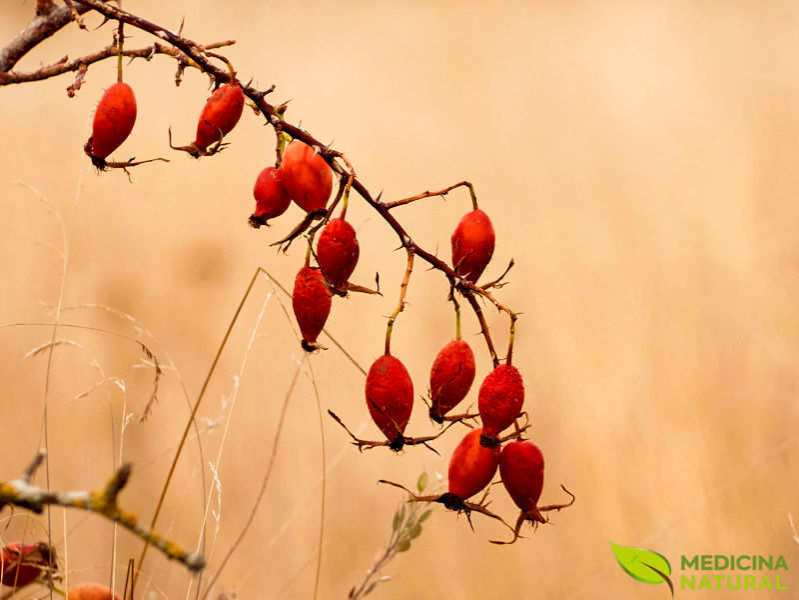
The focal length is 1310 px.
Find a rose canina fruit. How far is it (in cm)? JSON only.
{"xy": [390, 398], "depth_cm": 26.7}
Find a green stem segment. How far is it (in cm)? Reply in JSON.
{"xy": [400, 300], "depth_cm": 25.9}
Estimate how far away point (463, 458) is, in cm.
27.6
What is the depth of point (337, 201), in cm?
26.3
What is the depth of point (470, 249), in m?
0.275
